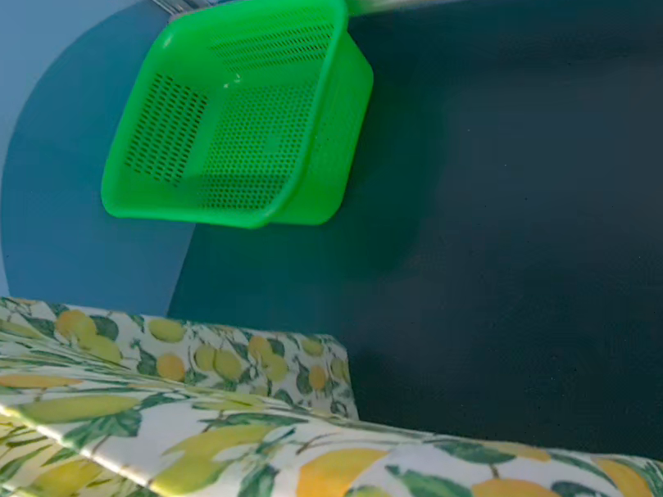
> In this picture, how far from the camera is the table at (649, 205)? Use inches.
16.2 in
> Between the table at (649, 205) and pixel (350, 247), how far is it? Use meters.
0.326 m
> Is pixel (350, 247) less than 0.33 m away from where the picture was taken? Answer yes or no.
no
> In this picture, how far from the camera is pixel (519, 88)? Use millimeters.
545 mm
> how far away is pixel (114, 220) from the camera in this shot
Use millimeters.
841 mm
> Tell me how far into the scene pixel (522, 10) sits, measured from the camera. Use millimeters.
577 mm
